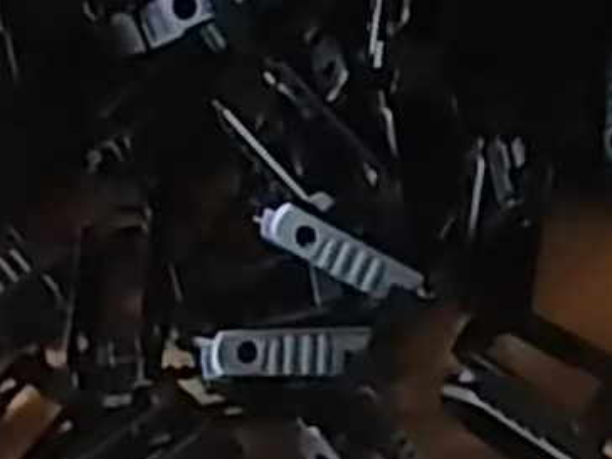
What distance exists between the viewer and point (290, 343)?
1.039 feet

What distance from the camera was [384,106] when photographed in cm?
33.1

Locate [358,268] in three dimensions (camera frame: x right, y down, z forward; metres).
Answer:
(0.013, 0.010, 0.319)

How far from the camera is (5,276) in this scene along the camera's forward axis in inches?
13.78

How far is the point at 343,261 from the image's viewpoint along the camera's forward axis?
320 mm

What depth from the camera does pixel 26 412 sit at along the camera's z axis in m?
0.35

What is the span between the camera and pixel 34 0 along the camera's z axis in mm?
364

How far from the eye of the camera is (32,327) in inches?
13.74

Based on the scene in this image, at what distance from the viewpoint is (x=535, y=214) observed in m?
0.33

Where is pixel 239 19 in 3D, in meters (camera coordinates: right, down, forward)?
(-0.018, -0.057, 0.348)

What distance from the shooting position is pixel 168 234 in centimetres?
36.3

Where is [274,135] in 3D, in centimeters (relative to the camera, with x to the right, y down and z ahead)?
(-0.8, -2.5, 34.2)
